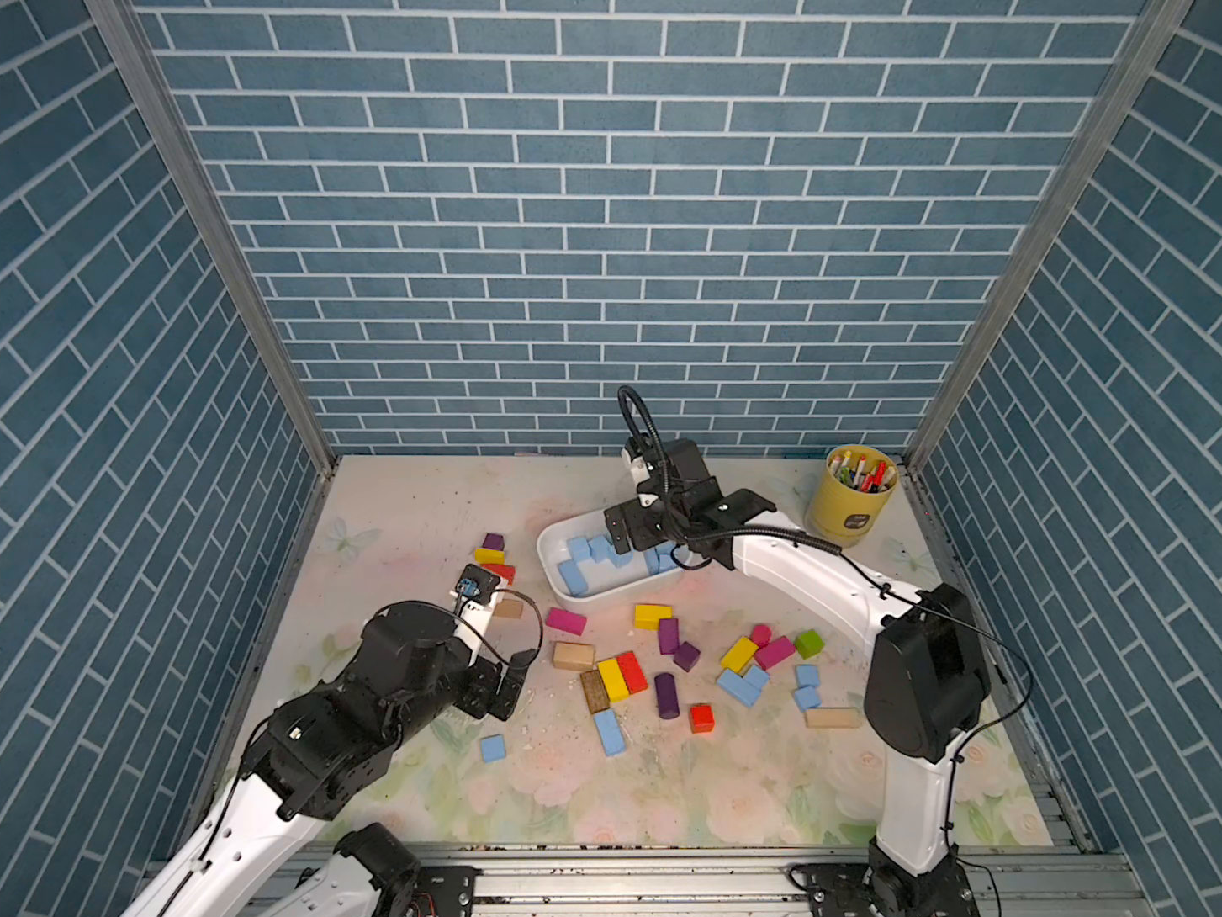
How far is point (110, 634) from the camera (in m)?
0.71
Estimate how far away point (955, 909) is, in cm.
74.7
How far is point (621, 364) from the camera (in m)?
1.10
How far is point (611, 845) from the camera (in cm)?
81.9
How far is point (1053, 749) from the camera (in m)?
0.92
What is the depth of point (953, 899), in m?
0.75
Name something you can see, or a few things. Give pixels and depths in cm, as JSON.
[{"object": "blue long block", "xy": [607, 724], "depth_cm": 88.5}, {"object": "yellow pen cup", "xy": [857, 482], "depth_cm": 107.4}, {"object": "magenta rectangular block", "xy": [569, 622], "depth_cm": 100.1}, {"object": "small purple cube", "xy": [686, 654], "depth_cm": 94.9}, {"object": "yellow block near tub", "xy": [646, 617], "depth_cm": 98.6}, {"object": "dark wood block", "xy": [598, 700], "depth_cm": 90.5}]
